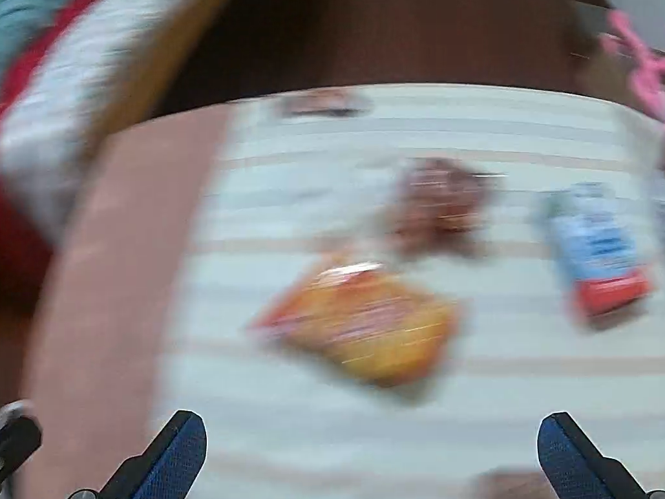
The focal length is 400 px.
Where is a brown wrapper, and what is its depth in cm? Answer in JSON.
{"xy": [439, 211], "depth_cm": 25.0}
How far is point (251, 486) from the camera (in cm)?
23.3
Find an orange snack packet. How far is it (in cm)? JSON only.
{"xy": [362, 324], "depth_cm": 23.2}
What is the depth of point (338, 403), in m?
0.247
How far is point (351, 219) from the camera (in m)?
0.292
